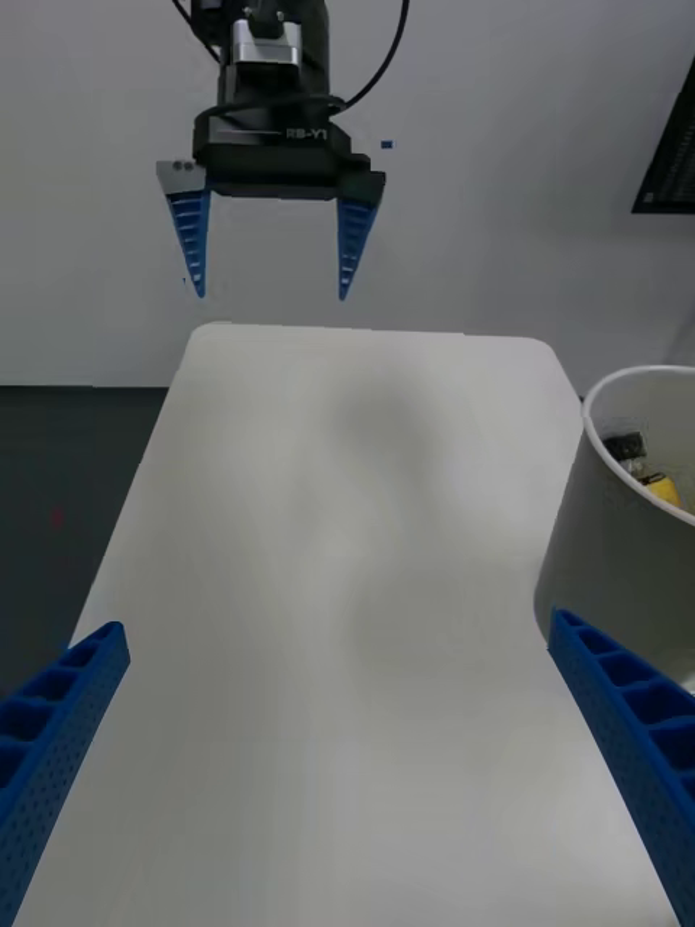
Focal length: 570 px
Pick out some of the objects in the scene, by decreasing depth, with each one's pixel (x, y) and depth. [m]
black plastic object: [632, 445]; 0.492 m
yellow object: [662, 487]; 0.481 m
white bin: [621, 558]; 0.410 m

